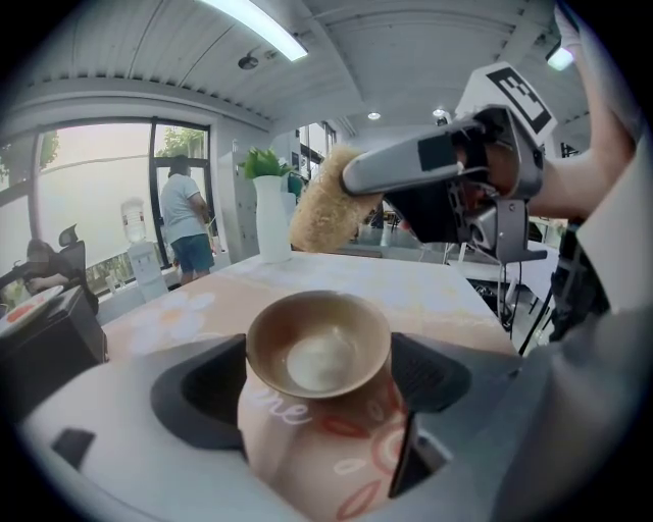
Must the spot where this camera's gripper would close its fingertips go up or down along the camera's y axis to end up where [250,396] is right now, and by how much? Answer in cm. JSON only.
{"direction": "down", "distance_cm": 6.5}

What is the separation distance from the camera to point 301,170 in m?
3.821

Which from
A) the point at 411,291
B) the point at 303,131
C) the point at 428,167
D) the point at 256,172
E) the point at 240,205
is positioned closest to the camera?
the point at 428,167

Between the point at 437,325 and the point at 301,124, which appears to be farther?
the point at 301,124

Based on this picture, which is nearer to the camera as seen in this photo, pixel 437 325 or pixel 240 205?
pixel 437 325

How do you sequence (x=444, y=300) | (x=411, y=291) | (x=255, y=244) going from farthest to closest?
(x=255, y=244), (x=411, y=291), (x=444, y=300)

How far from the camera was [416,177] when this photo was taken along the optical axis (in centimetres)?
9.6

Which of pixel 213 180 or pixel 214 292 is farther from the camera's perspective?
pixel 213 180

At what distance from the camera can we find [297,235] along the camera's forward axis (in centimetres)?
13.2

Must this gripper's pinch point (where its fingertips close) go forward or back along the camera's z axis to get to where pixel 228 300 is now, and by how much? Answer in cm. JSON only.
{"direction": "forward", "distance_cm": 13.8}

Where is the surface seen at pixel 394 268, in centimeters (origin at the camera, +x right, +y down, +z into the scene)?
(16.6, 1.8, 34.6)

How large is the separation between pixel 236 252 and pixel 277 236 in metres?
2.165

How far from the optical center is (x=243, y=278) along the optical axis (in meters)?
0.331

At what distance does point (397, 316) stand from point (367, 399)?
0.398 ft

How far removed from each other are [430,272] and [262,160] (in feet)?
1.530

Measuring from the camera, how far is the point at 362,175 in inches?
4.26

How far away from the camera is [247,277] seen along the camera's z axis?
0.336m

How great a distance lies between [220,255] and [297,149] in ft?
10.912

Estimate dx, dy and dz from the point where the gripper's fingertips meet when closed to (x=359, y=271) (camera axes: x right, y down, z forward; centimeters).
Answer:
(7.3, -2.9, 23.6)

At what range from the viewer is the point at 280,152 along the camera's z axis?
119.56 inches

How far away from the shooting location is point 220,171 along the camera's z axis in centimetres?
186.6

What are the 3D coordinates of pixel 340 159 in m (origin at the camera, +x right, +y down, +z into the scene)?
(0.014, -0.088, 0.118)

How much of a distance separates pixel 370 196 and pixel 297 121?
3.494 m

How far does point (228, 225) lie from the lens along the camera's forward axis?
2102 millimetres

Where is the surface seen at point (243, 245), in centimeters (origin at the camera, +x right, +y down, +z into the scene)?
(-118.4, -23.1, 209.0)

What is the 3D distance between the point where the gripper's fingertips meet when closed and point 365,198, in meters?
0.109

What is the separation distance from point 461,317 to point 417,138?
0.752 feet
